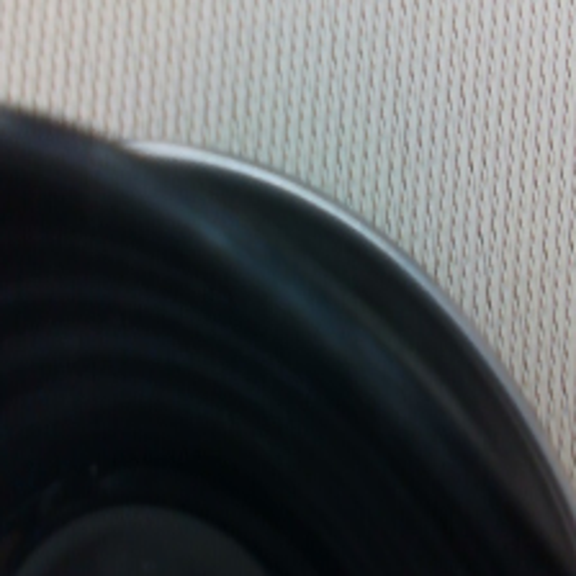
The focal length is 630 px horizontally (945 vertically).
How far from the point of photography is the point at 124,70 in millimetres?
113

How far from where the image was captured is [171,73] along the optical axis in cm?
11.3

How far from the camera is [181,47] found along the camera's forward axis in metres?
0.11
